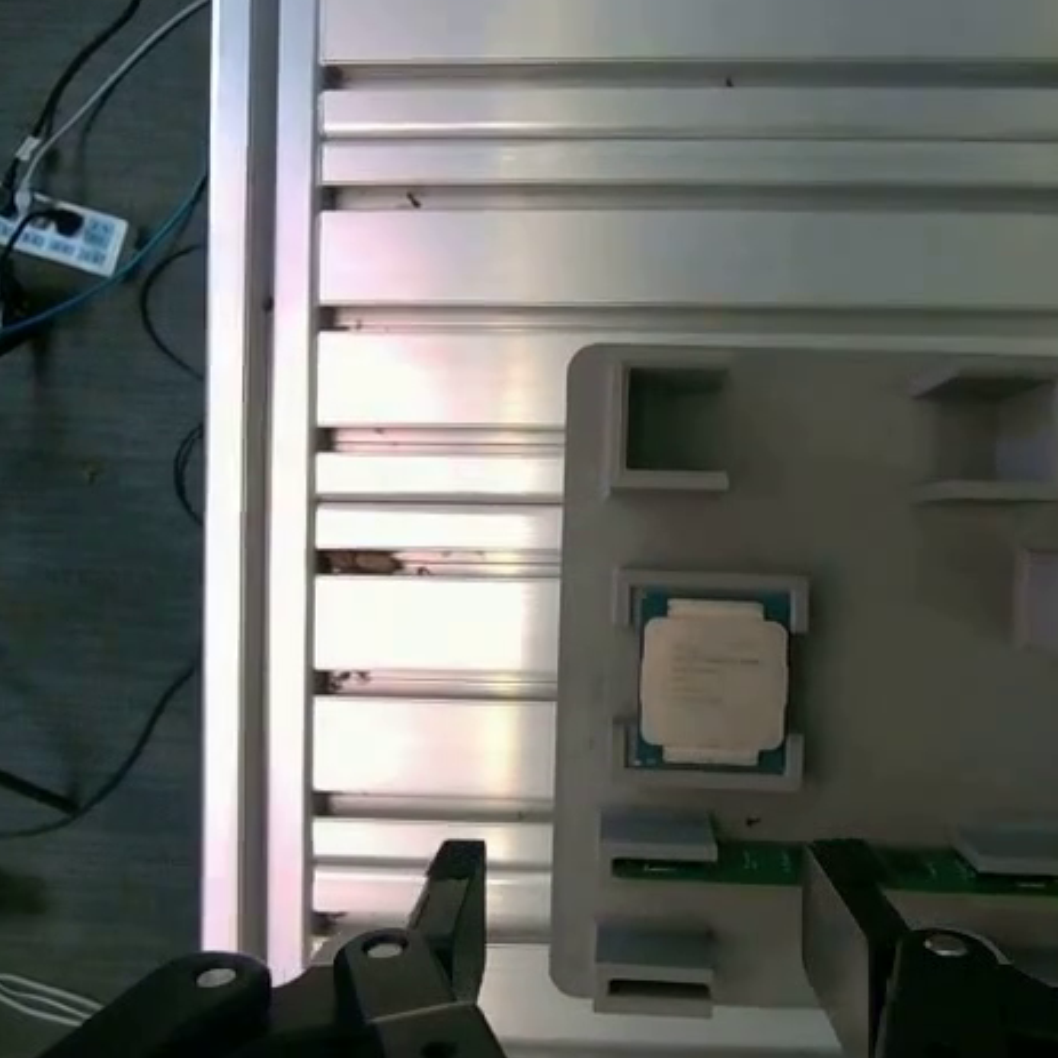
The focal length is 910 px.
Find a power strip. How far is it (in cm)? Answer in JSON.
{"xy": [94, 250], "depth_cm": 112.8}
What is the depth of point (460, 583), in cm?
29.4
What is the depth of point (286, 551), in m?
0.297
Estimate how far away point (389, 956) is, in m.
0.106
